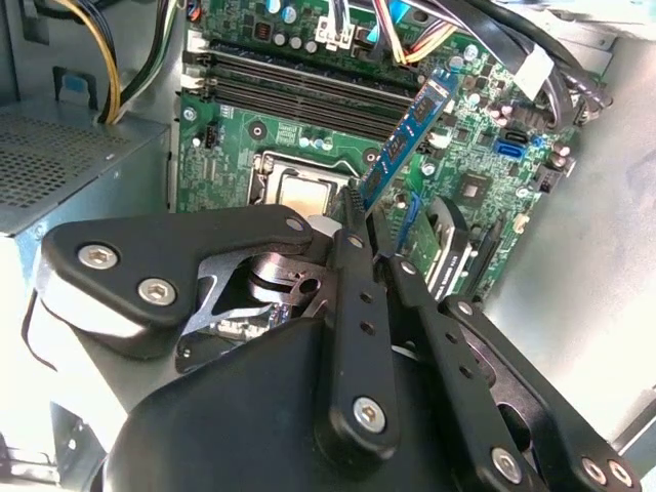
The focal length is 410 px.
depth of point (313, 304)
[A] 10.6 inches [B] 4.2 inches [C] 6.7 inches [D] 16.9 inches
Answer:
[B]
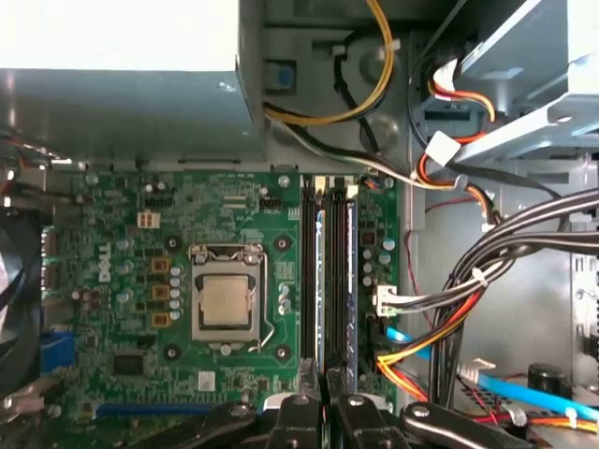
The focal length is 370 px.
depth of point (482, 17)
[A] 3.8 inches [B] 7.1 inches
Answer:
[B]
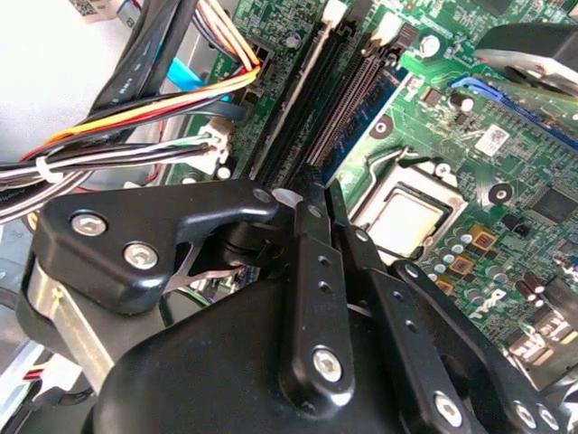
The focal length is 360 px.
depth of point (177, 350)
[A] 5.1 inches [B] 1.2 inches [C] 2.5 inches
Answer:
[C]
